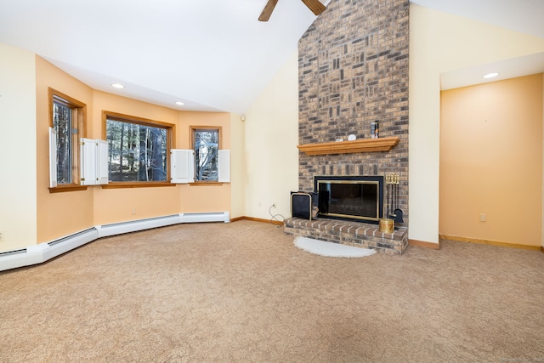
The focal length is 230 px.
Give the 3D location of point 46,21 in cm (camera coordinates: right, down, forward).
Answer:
(-246, -174, 254)

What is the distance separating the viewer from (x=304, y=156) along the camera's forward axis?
14.4 feet

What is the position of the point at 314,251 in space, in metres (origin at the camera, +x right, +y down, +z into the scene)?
(0.58, 0.94, 3.15)

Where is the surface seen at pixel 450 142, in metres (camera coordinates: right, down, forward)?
(2.86, -0.63, 3.75)

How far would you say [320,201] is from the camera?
4.21 metres

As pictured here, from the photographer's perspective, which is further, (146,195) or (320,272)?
(146,195)

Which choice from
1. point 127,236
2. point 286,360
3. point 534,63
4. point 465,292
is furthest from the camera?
point 127,236

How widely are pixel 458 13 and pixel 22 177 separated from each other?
18.7ft

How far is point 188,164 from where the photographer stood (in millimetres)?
4914

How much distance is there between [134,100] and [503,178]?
20.3 feet

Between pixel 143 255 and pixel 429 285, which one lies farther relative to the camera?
pixel 143 255

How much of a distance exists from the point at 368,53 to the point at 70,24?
396 centimetres

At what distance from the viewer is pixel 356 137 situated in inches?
149

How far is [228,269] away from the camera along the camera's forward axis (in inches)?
101

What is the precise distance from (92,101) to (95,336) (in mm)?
3761

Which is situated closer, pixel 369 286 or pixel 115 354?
pixel 115 354

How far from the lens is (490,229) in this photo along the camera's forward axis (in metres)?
3.49

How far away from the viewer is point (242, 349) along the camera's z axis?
4.52ft

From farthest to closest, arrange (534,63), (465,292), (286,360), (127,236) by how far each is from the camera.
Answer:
(127,236), (534,63), (465,292), (286,360)

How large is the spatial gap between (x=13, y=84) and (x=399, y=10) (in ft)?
16.6

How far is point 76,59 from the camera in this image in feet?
9.85

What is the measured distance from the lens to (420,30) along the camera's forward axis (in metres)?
3.34

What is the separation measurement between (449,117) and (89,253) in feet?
18.6
